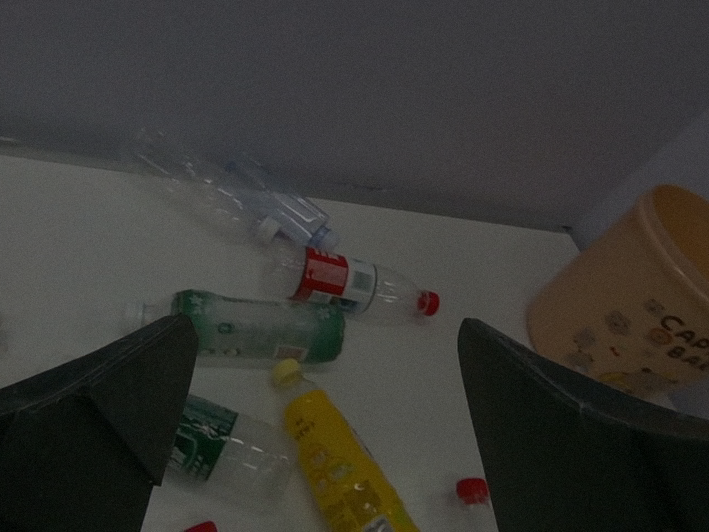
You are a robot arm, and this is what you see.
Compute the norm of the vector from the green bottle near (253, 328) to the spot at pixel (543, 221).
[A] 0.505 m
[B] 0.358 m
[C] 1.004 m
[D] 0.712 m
D

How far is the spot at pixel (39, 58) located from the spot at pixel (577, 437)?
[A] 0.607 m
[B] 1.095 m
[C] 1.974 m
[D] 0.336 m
A

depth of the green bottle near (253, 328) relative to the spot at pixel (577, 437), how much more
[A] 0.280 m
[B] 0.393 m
B

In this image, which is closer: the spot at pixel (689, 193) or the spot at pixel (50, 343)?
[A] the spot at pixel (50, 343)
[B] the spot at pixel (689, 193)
A

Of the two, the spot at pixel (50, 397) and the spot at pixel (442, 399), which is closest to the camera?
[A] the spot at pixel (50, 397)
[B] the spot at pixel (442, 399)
A

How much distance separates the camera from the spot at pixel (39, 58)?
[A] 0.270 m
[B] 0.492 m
B

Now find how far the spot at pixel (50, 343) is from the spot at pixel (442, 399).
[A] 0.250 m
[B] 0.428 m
B

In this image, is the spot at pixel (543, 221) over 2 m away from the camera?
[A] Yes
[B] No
B

